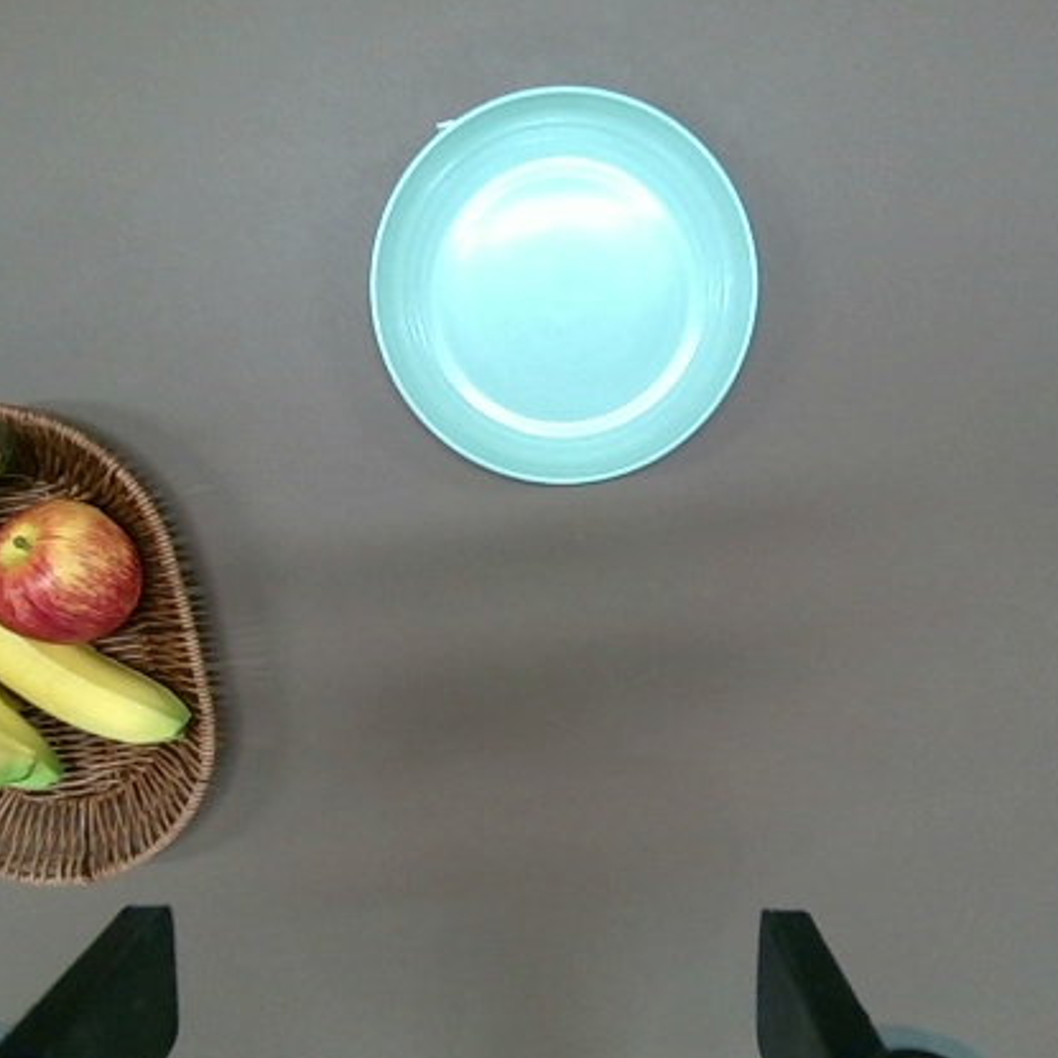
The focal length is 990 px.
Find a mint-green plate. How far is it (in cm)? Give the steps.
Pixel: (564, 286)
Opposite edges: (563, 87), (563, 485)
Apparent size = 485 − 87 = 398 px
Actual size ≈ 19.8 cm
Distance = focal length × actual size / apparent size = 990 × 19.8 / 398 = 49.3 cm
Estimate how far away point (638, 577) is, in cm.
56.2
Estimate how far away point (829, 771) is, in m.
0.590
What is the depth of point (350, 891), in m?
0.605
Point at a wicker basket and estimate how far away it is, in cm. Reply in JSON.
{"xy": [121, 814], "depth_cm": 58.0}
